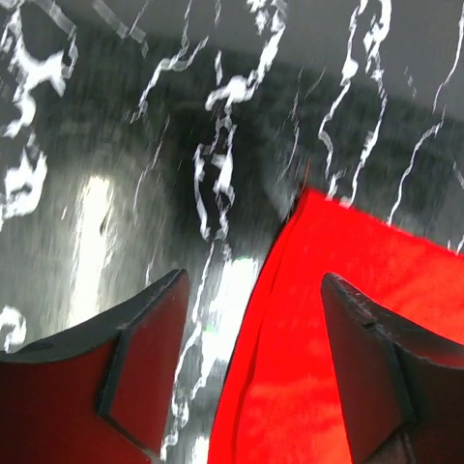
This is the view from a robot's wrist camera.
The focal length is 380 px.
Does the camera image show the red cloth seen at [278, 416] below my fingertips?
Yes
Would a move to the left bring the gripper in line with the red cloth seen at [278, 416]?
No
